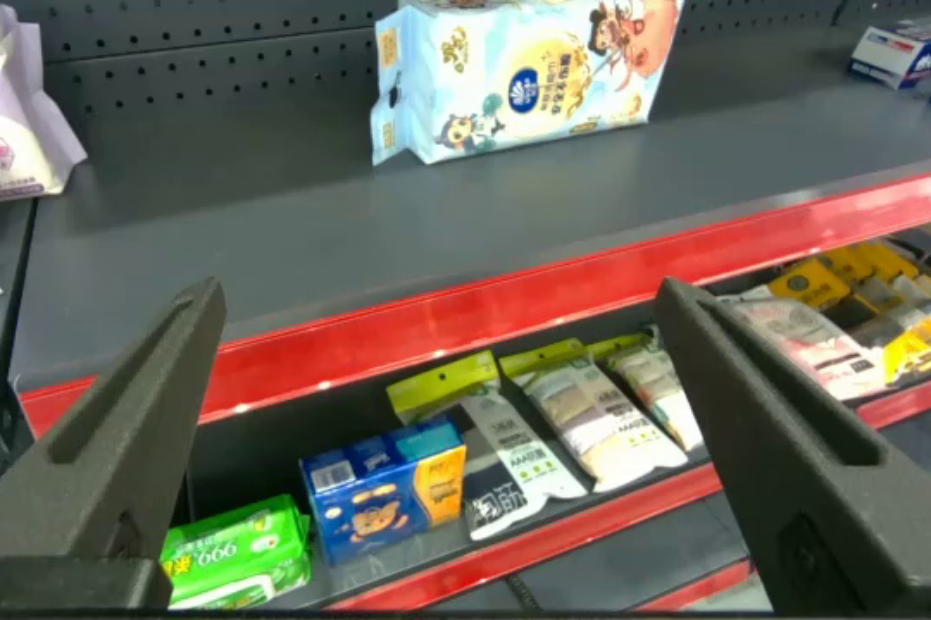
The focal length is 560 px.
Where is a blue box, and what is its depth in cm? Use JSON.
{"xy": [385, 483], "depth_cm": 55.1}
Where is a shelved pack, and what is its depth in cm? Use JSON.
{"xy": [511, 74], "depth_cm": 39.6}
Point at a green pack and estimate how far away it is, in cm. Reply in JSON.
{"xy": [235, 558], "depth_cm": 53.3}
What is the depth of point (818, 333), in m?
0.82
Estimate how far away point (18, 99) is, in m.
0.36
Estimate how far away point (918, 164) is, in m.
0.43
